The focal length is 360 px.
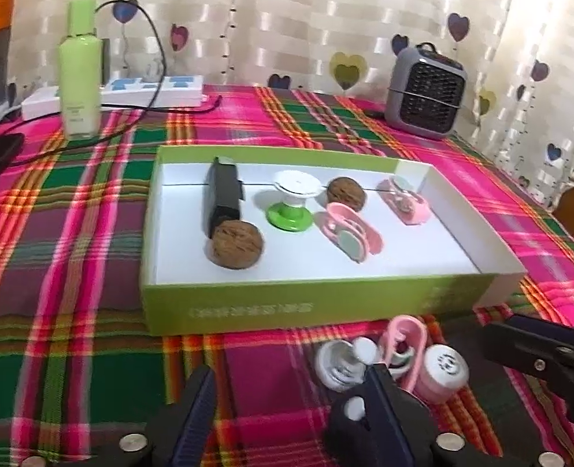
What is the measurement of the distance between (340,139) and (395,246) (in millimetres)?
201

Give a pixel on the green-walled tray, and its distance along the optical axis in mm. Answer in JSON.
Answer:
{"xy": [290, 303], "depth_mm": 167}

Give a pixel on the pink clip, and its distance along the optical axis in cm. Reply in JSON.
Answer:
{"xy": [402, 352], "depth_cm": 17.1}

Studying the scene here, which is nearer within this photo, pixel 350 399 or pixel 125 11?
pixel 350 399

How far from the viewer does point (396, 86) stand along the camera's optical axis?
0.470 m

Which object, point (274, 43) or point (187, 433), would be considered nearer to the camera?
point (187, 433)

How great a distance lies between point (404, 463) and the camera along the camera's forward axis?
65mm

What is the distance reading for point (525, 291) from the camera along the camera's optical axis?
247 mm

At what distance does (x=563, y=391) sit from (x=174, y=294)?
166 millimetres

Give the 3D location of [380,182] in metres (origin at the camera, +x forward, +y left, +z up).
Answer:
(0.315, -0.085, 0.048)

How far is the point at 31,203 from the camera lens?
0.231 meters

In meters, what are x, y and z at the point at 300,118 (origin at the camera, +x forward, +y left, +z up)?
(0.458, -0.017, 0.154)

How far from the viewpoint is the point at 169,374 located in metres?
0.148

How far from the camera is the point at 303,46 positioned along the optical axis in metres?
0.563

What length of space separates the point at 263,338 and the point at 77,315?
0.332ft

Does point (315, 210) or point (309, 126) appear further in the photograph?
point (309, 126)

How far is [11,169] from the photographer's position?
267 mm

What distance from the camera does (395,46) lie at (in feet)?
1.918

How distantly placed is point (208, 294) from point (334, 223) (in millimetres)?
118
